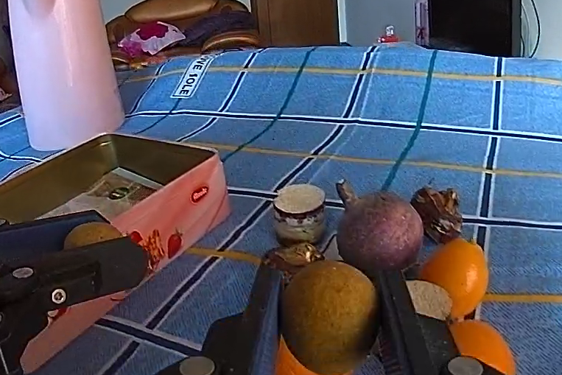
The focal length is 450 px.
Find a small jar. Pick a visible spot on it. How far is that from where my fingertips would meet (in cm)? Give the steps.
Where the fingertips would meet: at (328, 289), depth: about 12.9 cm
Small jar: at (297, 210), depth: about 27.3 cm
Forward = object depth - fingertip depth = 27.3 - 12.9 = 14.4 cm
Right of the fingertips: about -1.8 cm
Down from the fingertips: about -0.9 cm
Total distance = sqrt(forward^2 + right^2 + down^2) = sqrt(14.4^2 + (-1.8)^2 + (-0.9)^2) = 14.5 cm
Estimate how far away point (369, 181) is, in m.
0.356
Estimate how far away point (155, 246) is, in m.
0.259
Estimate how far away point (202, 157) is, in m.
0.318
